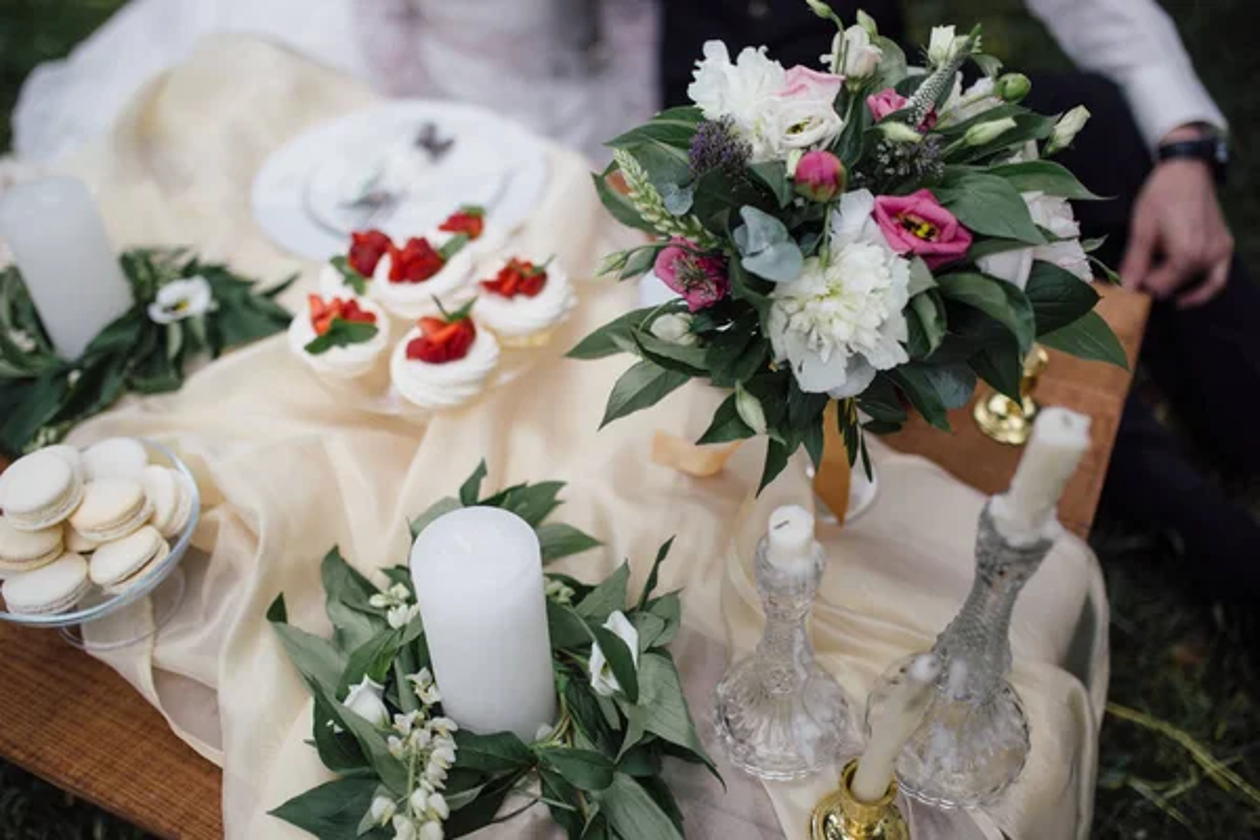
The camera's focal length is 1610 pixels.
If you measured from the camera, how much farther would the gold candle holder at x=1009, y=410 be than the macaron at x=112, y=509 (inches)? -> around 6.5 in
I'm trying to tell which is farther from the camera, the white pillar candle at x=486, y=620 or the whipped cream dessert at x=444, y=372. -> the whipped cream dessert
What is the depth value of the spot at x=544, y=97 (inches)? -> around 59.5 in
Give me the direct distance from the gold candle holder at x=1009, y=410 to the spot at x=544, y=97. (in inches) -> around 25.1 in
